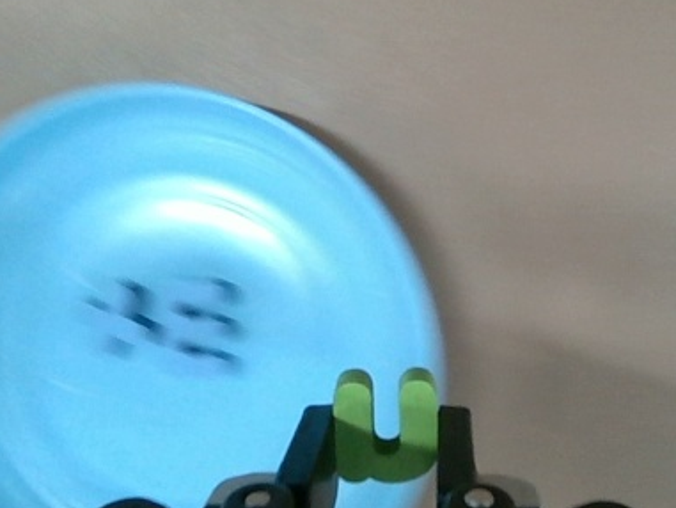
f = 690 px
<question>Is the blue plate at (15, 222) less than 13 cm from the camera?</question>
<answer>no</answer>
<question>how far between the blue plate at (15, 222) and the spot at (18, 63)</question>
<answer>6.2 cm</answer>
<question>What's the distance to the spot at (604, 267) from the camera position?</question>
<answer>24.0 cm</answer>
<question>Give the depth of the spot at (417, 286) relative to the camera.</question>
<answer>22.9 cm</answer>
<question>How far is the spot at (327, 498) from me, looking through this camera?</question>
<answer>15.2 cm</answer>
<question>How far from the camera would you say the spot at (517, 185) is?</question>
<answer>24.3 cm</answer>
